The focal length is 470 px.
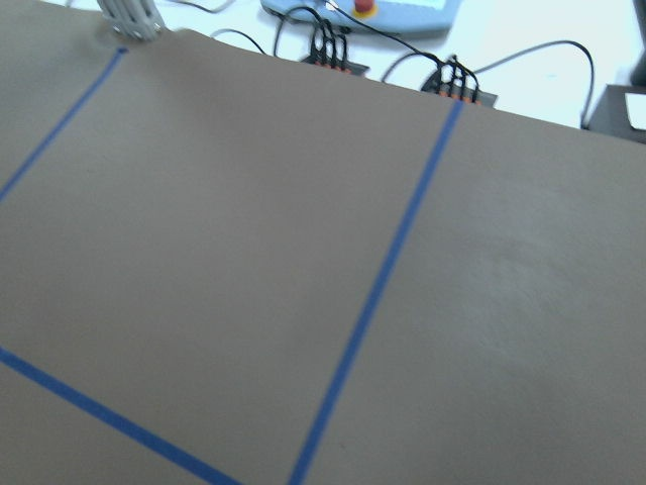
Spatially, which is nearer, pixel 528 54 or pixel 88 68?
pixel 88 68

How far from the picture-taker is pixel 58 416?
36.3cm

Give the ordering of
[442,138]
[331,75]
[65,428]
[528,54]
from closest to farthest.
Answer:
[65,428] < [442,138] < [331,75] < [528,54]

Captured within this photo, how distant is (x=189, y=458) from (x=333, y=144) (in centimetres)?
29.3

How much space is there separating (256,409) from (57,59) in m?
0.471

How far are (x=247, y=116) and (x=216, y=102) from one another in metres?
0.041

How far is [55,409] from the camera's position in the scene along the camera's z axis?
36.6 cm

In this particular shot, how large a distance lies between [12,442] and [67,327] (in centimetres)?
9.3

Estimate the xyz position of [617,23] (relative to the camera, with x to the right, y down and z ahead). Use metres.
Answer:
(0.384, -0.285, 0.609)

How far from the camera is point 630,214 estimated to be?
0.385 m

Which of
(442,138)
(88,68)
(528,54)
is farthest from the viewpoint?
(528,54)

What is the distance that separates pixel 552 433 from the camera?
0.322 metres

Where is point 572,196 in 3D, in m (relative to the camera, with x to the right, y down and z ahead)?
(0.212, -0.038, 0.398)

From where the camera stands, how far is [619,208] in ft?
1.274

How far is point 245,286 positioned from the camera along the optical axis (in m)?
0.394

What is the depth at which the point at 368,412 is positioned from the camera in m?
0.340

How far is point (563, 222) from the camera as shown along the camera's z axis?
38.8 cm

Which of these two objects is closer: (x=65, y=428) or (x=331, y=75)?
(x=65, y=428)

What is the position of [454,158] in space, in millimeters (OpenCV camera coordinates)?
(119, -76, 427)

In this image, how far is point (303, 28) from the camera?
67.8cm

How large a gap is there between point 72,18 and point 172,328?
43.5cm

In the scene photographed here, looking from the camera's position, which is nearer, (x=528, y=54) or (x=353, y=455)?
(x=353, y=455)

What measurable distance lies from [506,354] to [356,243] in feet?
0.478
